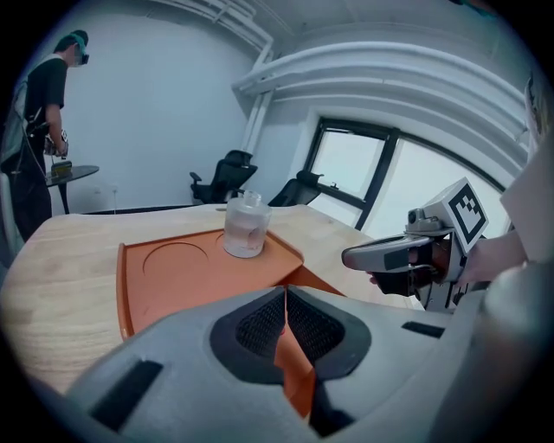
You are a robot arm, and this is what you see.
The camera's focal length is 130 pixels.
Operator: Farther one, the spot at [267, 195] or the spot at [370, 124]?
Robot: The spot at [267, 195], by depth.
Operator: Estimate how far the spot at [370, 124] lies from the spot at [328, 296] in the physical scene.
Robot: My estimate is 1.76 metres.
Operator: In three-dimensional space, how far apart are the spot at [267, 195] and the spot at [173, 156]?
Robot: Best guess: 1.38 metres.
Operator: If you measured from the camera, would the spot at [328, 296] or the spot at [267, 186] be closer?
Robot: The closer one is the spot at [328, 296].
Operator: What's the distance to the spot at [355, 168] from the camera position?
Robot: Close to 1.29 metres.
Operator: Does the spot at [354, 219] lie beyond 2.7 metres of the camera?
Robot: No
